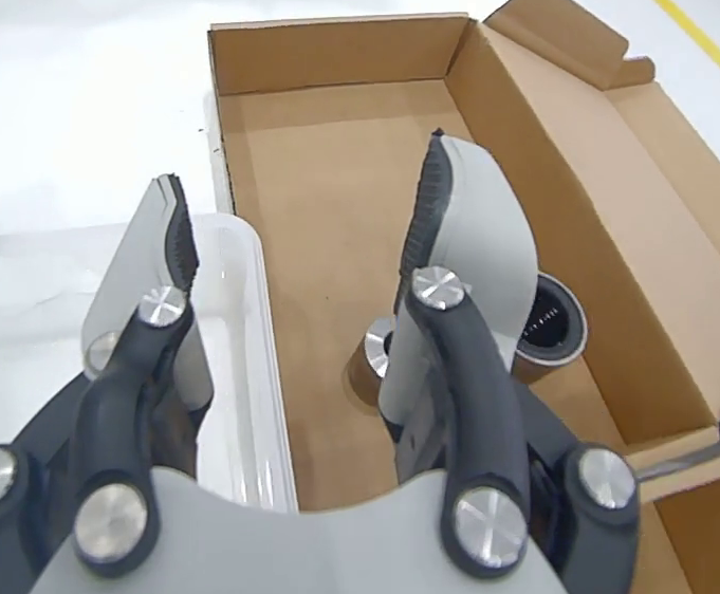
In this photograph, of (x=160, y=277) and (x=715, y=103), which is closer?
(x=160, y=277)

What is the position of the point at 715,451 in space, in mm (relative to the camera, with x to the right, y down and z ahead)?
(168, 73, 263)

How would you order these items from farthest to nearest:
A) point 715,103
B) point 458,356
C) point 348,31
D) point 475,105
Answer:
point 715,103 > point 475,105 > point 348,31 > point 458,356

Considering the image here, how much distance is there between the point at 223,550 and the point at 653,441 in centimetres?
28.8

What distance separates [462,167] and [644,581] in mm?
290

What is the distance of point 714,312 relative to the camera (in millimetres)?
345

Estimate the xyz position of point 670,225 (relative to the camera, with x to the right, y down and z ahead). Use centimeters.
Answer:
(24.2, -5.4, 40.3)

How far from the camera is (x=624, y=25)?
1626mm

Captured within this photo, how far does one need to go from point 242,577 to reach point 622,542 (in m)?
0.05

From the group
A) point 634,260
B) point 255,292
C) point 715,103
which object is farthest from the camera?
point 715,103

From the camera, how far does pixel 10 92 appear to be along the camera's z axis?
1.155ft

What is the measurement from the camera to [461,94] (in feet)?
1.35

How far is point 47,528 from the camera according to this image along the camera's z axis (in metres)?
0.07

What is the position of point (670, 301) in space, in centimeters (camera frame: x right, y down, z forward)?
(17.8, 0.3, 30.5)

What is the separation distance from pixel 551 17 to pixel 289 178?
0.27 m

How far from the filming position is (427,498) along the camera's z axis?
69mm

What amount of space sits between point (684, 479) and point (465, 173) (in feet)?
0.73

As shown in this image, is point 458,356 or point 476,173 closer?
point 458,356

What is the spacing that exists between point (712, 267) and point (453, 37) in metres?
0.28

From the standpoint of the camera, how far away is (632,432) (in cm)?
31.9

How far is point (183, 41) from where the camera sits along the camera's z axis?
1.316 feet

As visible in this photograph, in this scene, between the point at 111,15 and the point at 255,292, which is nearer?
the point at 255,292

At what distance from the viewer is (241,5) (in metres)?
0.43
